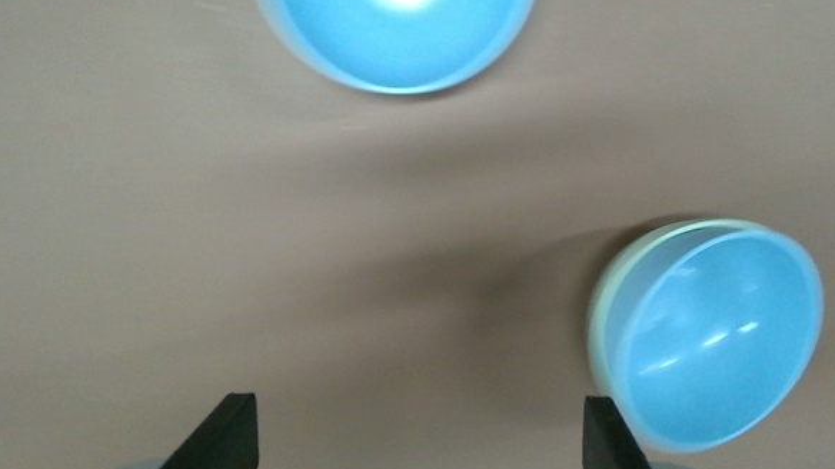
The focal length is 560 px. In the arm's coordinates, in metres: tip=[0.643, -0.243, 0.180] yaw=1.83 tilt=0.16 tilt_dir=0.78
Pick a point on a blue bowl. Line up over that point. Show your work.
Blue bowl: pixel (705, 313)
Where the gripper would land: (416, 230)
Error right in the image ≈ 0.184 m
Error up in the image ≈ -0.057 m
Image right, in the arm's axes = (cos(yaw), sin(yaw)) = (cos(1.83), sin(1.83)) = (-0.256, 0.967)
Image up, in the arm's axes = (-sin(yaw), cos(yaw)) = (-0.967, -0.256)
Move = error right * image right + error up * image up = 0.184 * (-0.256, 0.967) + (-0.057) * (-0.967, -0.256) = (0.008, 0.193) m
Target = tip + move = (0.643, -0.243) + (0.008, 0.193) = (0.651, -0.050) m
Distance to move = sqrt(0.008^2 + 0.193^2) = 0.193 m
Lined up before the move (within 0.02 m)? 0.193 >= 0.02, so no
